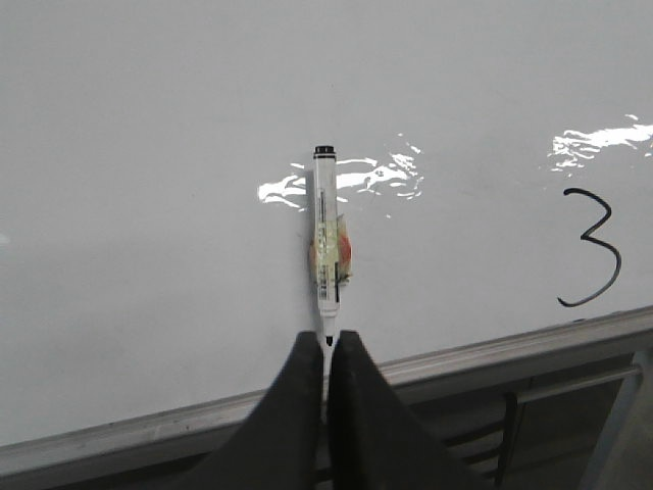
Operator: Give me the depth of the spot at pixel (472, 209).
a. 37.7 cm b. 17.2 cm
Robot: a. 37.7 cm
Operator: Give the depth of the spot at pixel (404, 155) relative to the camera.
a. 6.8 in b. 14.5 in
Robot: b. 14.5 in
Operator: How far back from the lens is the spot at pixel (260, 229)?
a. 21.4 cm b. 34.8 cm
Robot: b. 34.8 cm
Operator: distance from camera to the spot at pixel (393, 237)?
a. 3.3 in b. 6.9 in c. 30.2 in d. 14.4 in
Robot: d. 14.4 in
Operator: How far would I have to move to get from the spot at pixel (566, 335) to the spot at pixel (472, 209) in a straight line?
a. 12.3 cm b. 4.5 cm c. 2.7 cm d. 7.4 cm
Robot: a. 12.3 cm
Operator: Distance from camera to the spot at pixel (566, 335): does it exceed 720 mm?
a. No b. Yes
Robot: a. No
